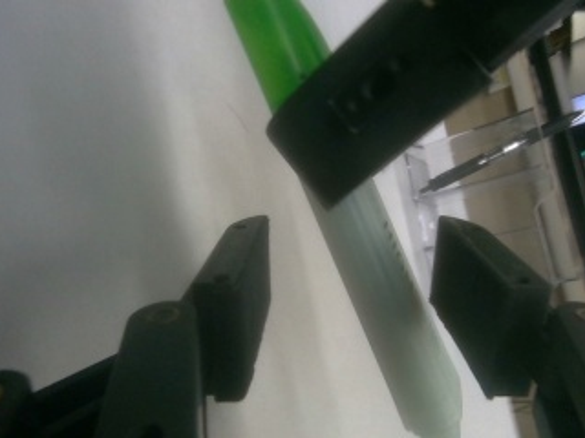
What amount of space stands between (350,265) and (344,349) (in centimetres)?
11.1

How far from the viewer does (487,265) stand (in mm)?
73

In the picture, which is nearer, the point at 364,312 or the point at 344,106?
the point at 344,106

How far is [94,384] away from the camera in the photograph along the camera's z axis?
6.2cm

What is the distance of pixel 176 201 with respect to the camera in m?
0.134

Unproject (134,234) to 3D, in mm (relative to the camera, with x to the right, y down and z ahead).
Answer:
(-46, 5, 120)

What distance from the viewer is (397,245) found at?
0.099 metres

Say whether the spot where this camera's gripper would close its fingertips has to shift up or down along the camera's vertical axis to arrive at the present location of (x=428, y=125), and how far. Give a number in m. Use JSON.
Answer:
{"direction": "up", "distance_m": 0.024}

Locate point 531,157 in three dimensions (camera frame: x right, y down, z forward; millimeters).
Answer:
(168, -43, 269)

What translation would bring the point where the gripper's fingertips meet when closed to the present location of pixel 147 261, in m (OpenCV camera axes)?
(-0.059, 0.006, 0.010)

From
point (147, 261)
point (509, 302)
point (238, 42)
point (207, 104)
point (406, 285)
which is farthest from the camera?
point (238, 42)

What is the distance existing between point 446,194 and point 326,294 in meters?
0.164

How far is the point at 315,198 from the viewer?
0.297 feet

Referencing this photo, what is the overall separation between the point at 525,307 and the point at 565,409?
0.016m

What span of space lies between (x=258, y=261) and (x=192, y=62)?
0.334 feet

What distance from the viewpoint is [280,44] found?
0.076 m

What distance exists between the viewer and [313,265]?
18.9cm

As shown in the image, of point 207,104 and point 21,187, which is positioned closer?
point 21,187

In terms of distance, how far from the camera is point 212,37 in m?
0.168

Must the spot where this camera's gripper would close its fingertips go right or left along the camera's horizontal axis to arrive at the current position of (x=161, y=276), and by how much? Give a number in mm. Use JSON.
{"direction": "left", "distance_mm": 55}

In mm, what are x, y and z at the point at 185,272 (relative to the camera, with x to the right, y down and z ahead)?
(-34, 17, 131)

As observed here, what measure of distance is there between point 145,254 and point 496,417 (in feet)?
1.291

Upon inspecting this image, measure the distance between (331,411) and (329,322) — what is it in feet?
0.127

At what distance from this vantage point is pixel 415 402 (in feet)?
0.321

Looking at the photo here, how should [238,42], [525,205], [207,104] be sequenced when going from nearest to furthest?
[207,104] → [238,42] → [525,205]

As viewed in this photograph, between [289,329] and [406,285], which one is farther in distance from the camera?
[289,329]

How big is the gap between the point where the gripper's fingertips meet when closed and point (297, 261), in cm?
7.0
